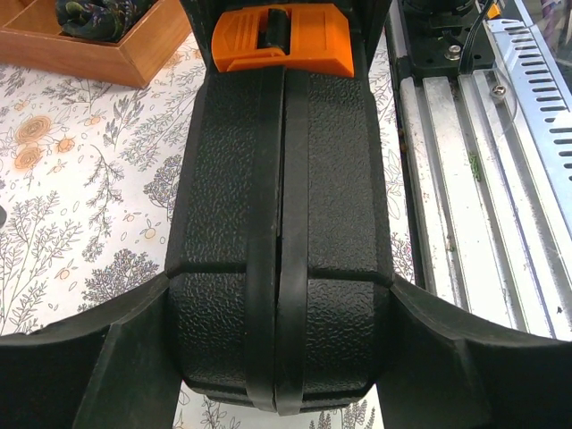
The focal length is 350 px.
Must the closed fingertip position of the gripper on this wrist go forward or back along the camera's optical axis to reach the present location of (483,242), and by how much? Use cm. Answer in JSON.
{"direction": "forward", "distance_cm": 8.2}

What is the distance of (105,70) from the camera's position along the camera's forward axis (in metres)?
0.364

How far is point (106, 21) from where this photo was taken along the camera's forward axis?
1.023ft

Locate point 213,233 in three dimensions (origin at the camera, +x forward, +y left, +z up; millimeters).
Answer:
(98, 21, -4)

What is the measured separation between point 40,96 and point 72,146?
10.8cm

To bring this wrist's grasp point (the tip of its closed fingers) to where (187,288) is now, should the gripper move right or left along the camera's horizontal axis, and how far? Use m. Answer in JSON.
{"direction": "left", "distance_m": 0.024}

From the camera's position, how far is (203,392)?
10.3 centimetres

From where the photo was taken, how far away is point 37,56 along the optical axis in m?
0.393

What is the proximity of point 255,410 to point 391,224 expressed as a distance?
0.150 meters

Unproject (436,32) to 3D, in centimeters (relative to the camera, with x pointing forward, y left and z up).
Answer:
(32.1, -13.9, 17.4)

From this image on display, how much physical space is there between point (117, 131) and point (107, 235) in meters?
0.118

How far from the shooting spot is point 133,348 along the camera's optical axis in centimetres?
6.2

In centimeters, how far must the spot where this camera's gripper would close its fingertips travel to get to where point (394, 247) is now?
11.8

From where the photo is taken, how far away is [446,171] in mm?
263

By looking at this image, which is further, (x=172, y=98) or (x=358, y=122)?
(x=172, y=98)

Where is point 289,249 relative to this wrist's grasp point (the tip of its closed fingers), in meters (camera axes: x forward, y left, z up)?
(-0.055, -0.004, 0.010)

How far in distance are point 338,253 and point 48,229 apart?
0.962ft

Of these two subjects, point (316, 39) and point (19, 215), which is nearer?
point (316, 39)

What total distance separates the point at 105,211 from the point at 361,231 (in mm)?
262

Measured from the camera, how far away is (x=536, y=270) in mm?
216

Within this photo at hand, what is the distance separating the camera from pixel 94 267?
267mm

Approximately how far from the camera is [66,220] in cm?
29.4

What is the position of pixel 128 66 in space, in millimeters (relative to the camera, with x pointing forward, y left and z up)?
(344, 160, 152)

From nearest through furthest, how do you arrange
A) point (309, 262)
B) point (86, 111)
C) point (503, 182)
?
1. point (309, 262)
2. point (503, 182)
3. point (86, 111)

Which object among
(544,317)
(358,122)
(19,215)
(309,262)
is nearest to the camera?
(309,262)

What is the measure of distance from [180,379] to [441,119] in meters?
0.282

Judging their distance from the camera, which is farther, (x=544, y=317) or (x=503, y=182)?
(x=503, y=182)
